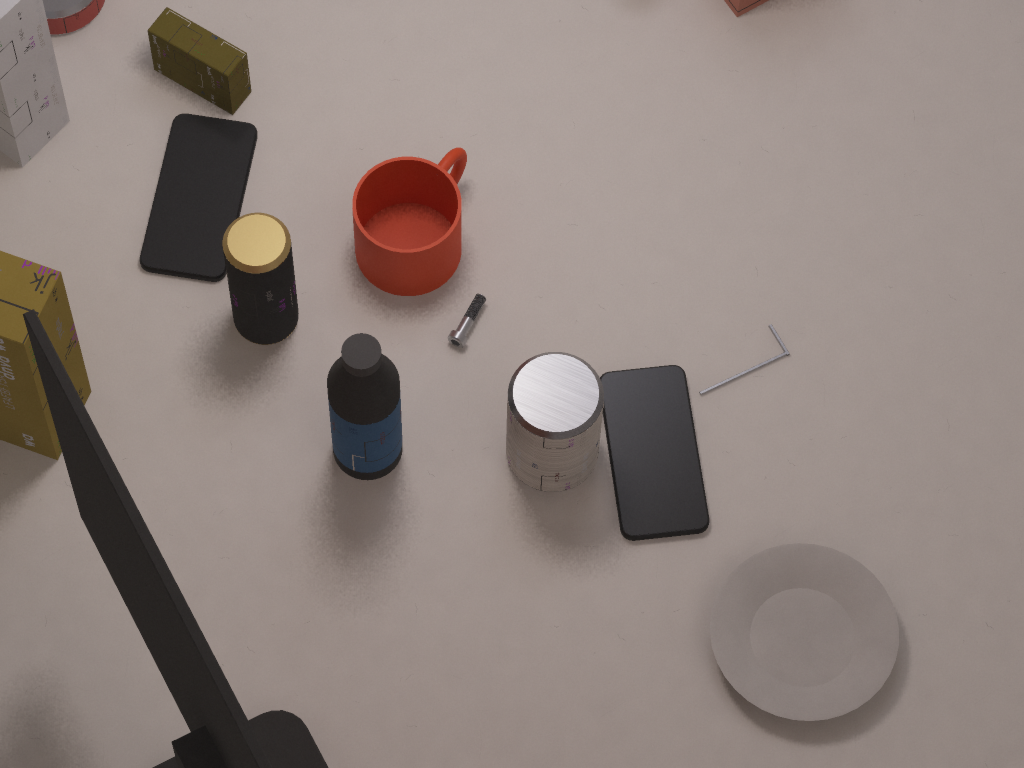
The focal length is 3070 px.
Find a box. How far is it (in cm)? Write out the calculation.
Location: (199, 60)
Edges: (147, 30), (250, 90)
Size in pixels = √((250 − 147)² + (90 − 30)²) = 119 px
Actual size ≈ 9.9 cm
Distance from the camera = focal length × actual size ÷ size in pixels = 3070 × 9.9 ÷ 119 = 255.4 cm
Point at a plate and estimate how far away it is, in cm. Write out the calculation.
Location: (804, 632)
Edges: (710, 632), (898, 632)
Size in pixels = 898 − 710 = 188 px
Actual size ≈ 14.5 cm
Distance from the camera = focal length × actual size ÷ size in pixels = 3070 × 14.5 ÷ 188 = 236.8 cm
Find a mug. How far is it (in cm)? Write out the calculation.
Location: (409, 223)
Edges: (409, 157), (409, 295)
Size in pixels = 295 − 157 = 138 px
Actual size ≈ 11.2 cm
Distance from the camera = focal length × actual size ÷ size in pixels = 3070 × 11.2 ÷ 138 = 249.2 cm
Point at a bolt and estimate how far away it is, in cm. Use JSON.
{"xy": [466, 322], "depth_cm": 248.5}
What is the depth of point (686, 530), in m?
2.42
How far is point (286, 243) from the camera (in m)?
2.38
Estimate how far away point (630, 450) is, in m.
2.44
